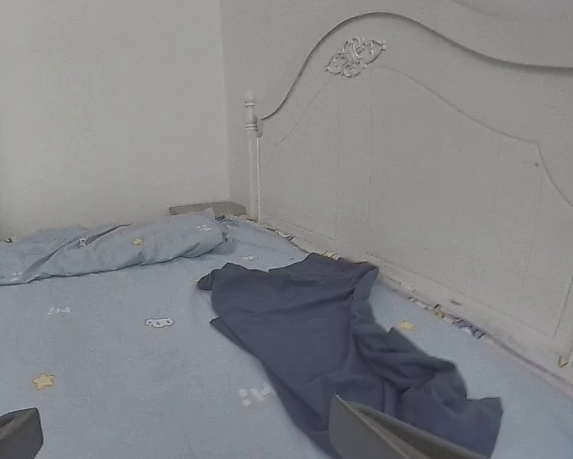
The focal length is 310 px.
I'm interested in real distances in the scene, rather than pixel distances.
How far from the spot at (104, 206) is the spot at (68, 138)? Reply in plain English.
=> Measured in 3D, the distance from the spot at (68, 138) to the spot at (104, 206) is 47 cm.
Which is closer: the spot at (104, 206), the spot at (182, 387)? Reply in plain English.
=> Of the spot at (104, 206) and the spot at (182, 387), the lower depth value goes to the spot at (182, 387).
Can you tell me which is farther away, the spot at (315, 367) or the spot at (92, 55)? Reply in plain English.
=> Of the pair the spot at (315, 367) and the spot at (92, 55), the one farther out is the spot at (92, 55).
